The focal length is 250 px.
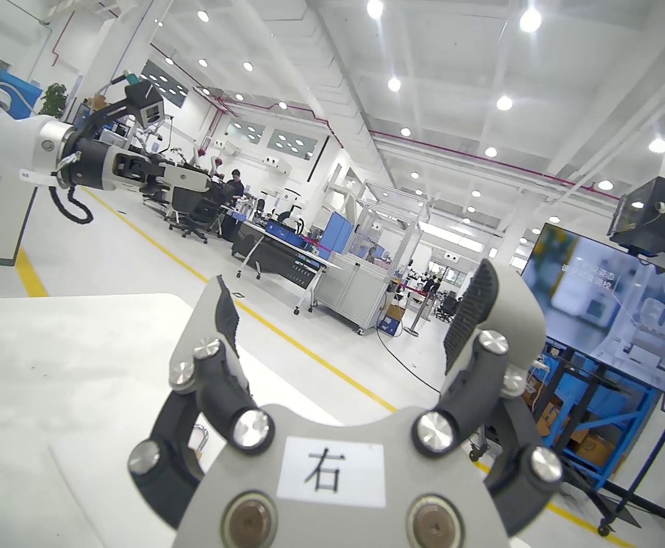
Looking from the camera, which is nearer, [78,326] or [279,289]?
[78,326]

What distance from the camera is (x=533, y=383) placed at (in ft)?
7.62

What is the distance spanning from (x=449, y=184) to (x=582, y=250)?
196.22 inches

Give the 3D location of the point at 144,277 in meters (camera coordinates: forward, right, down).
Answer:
(2.230, -1.784, 0.140)

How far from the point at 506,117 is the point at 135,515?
5115 mm

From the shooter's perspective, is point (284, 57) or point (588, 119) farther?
point (284, 57)

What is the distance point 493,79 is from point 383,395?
4.13m

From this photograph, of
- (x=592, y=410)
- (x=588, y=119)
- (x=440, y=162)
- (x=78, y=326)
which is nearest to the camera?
(x=78, y=326)

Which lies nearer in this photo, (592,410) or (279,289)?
(592,410)

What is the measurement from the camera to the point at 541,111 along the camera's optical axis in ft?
10.73

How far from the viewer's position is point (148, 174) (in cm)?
29.9

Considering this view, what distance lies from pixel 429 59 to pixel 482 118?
4.382 ft

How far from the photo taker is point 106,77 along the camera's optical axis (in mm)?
3743

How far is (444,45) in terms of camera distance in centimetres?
303.6

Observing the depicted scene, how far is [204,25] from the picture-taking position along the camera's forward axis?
394.5 cm

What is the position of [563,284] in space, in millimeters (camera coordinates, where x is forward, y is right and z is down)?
(1642, 1572, 146)

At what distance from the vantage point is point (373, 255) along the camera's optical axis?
12.184ft

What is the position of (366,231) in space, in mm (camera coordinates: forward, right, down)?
(3832, 490, -483)

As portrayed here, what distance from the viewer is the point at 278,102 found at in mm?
5976

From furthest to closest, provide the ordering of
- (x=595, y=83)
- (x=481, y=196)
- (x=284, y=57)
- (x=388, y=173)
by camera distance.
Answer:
(x=388, y=173), (x=481, y=196), (x=284, y=57), (x=595, y=83)

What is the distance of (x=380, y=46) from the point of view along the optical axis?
3495 mm

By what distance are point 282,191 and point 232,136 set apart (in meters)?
3.23

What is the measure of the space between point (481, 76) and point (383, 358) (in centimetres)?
394.1
